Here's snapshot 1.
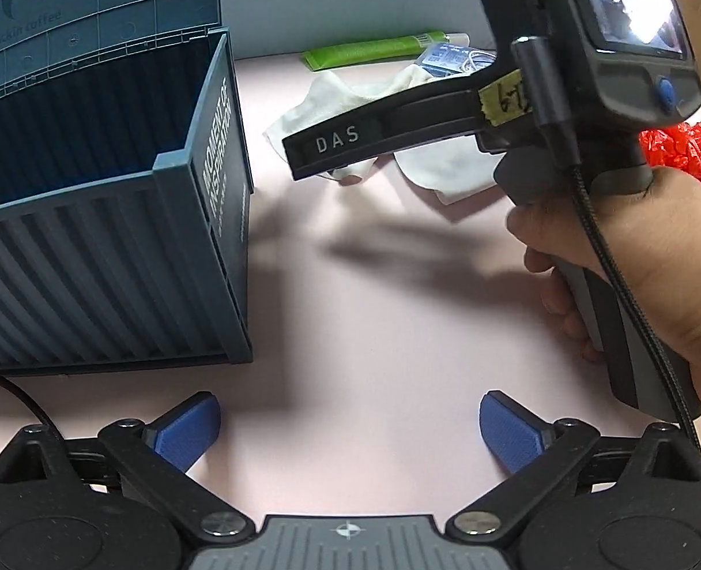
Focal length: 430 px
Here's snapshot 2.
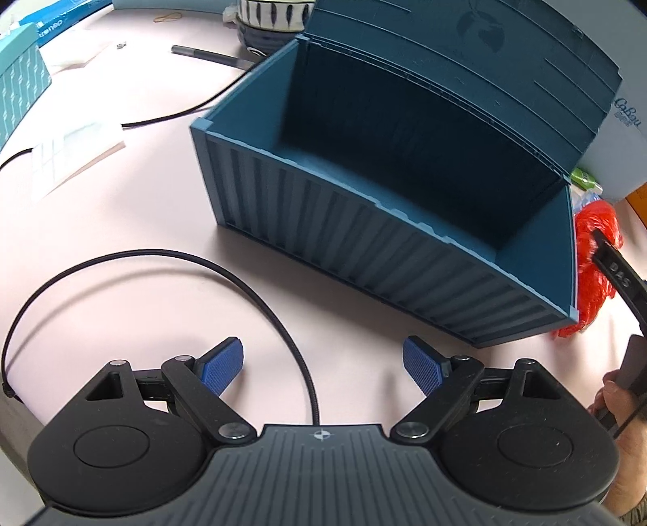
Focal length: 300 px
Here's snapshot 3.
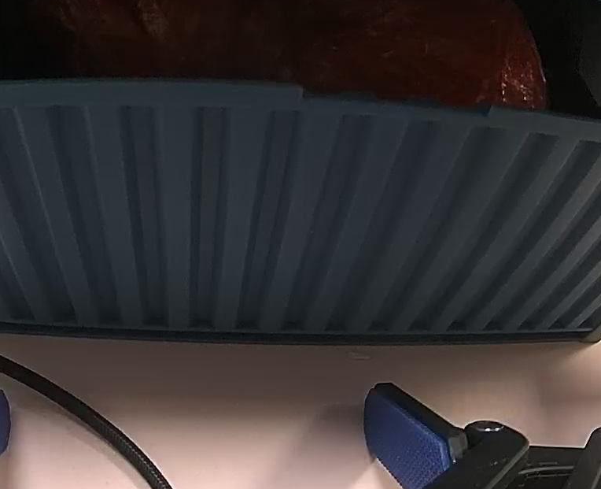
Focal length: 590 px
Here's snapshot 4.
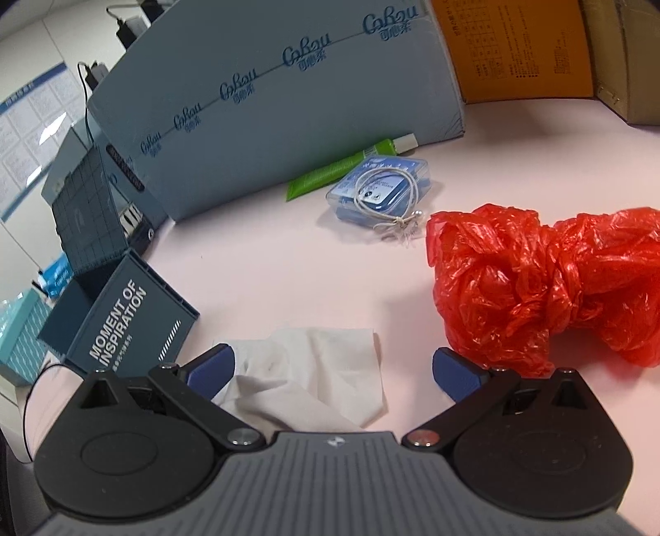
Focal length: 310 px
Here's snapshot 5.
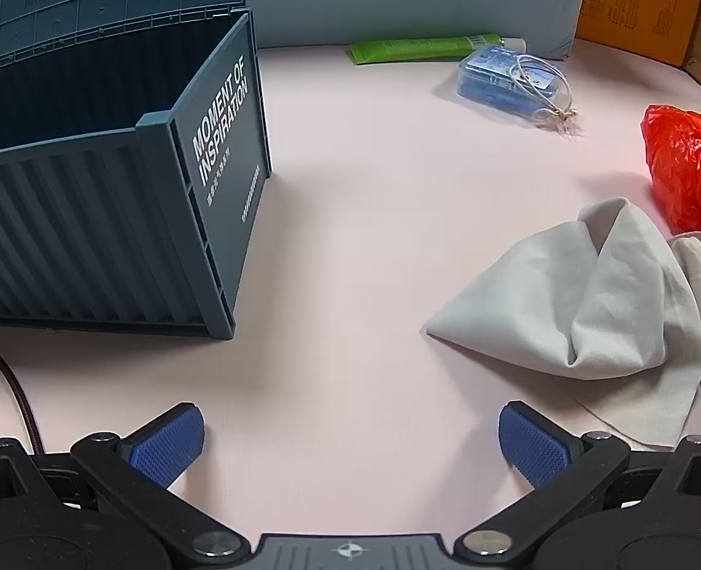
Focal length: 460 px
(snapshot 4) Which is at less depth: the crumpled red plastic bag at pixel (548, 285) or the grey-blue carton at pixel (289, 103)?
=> Of the crumpled red plastic bag at pixel (548, 285) and the grey-blue carton at pixel (289, 103), the one in front from the camera's view is the crumpled red plastic bag.
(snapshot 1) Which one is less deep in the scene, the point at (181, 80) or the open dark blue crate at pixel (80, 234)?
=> Measured from the camera, the closer of the point at (181, 80) and the open dark blue crate at pixel (80, 234) is the open dark blue crate at pixel (80, 234).
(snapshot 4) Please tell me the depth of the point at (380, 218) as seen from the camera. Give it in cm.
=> The point at (380, 218) has a depth from the camera of 22.3 cm.
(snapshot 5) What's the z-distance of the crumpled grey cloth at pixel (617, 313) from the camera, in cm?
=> The crumpled grey cloth at pixel (617, 313) appears at a camera distance of 14.6 cm.
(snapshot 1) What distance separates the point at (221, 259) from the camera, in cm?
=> The z-distance from the camera to the point at (221, 259) is 12.5 cm.
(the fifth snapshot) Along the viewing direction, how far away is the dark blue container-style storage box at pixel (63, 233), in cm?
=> The range from the camera to the dark blue container-style storage box at pixel (63, 233) is 13.1 cm.
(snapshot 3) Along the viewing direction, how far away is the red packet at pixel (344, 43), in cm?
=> The camera's distance to the red packet at pixel (344, 43) comes out to 13.8 cm.
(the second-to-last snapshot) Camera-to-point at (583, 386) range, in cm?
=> Seen from the camera, the point at (583, 386) lies at a depth of 6.3 cm.
